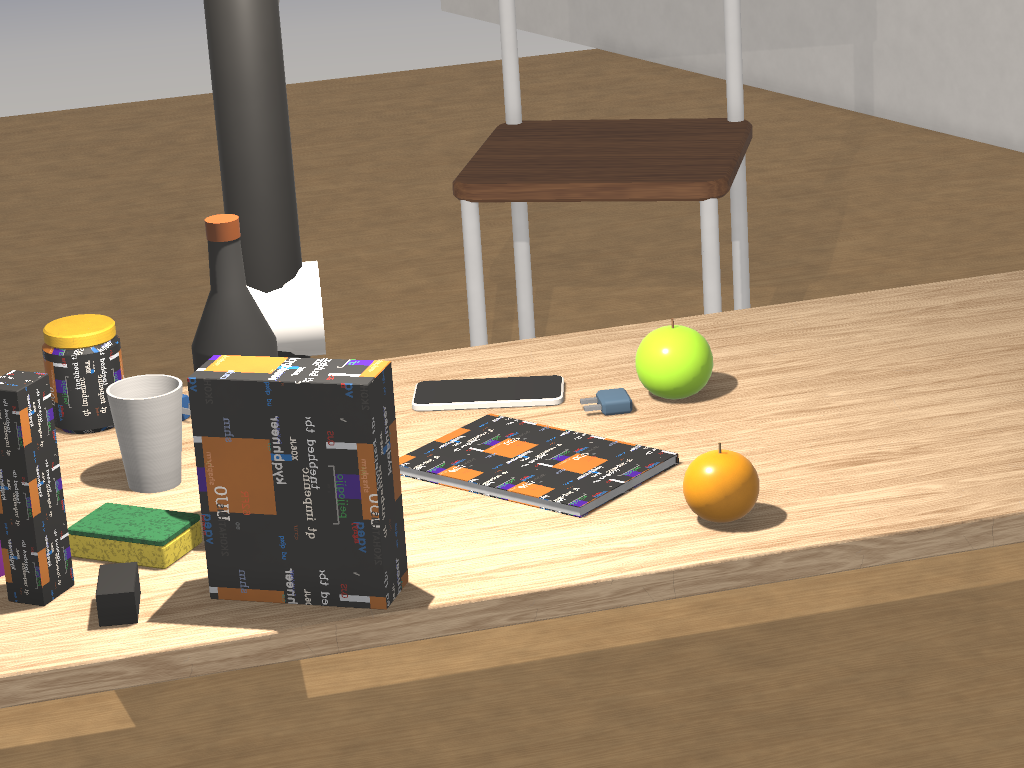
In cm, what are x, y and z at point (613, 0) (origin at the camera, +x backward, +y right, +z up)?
(-711.8, 27.1, 102.3)

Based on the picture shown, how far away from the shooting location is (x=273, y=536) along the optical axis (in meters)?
2.273

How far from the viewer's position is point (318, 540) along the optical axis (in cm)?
226.2

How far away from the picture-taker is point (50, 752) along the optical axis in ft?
11.257

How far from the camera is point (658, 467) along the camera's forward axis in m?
2.527

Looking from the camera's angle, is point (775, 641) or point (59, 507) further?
point (775, 641)

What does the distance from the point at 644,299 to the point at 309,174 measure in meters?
1.312

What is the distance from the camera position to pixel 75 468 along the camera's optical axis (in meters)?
2.638

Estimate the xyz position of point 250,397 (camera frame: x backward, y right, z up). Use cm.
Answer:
(-223.4, -21.9, -1.1)

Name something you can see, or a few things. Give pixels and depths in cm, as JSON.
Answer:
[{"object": "phone", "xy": [488, 393], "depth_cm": 274.9}, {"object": "box", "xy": [31, 493], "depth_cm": 228.5}]

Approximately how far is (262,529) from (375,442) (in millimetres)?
134

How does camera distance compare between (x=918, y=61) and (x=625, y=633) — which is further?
(x=918, y=61)

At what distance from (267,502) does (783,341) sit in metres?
0.803

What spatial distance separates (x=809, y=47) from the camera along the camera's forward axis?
6479 millimetres

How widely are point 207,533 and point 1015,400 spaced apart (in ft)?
2.803

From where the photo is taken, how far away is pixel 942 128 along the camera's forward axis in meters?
6.146

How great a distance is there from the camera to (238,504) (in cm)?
227.2
